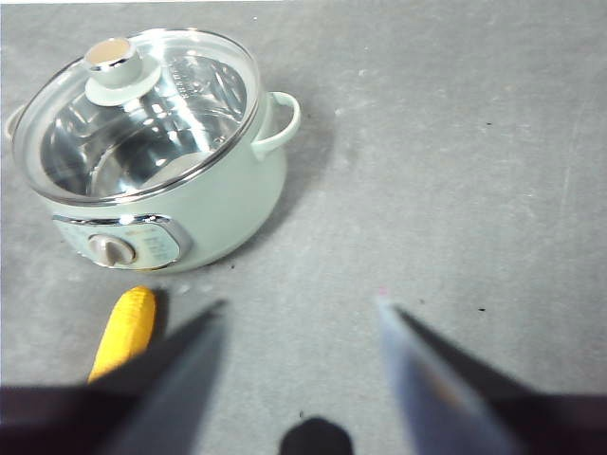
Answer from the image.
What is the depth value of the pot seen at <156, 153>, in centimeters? 49
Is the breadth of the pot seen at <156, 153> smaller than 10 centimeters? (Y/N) N
